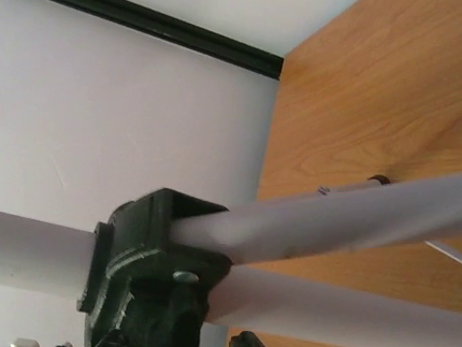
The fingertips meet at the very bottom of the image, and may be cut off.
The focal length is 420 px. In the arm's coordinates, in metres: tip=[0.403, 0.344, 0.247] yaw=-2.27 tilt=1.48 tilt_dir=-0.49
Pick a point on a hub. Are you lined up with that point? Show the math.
Hub: pixel (156, 259)
Spot straight below the gripper: (183, 346)
Gap right in the picture ≈ 0.014 m (measured in the arm's xy plane; from this camera angle, the point appears left of the landing spot)
Gap up in the picture ≈ 0.011 m
Picture right, in the arm's axes = (cos(yaw), sin(yaw)) = (cos(-2.27), sin(-2.27)) = (-0.644, -0.765)
Picture up, in the arm's axes = (-sin(yaw), cos(yaw)) = (0.765, -0.644)
Move = gap right * picture right + gap up * picture up = 0.014 * (-0.644, -0.765) + 0.011 * (0.765, -0.644) = (-0.001, -0.018) m
New position = tip + move = (0.403, 0.344) + (-0.001, -0.018) = (0.402, 0.326) m
Length of the move = sqrt((-0.001)^2 + (-0.018)^2) = 0.018 m
Lined up (within 0.02 m)? 0.018 < 0.02, so yes
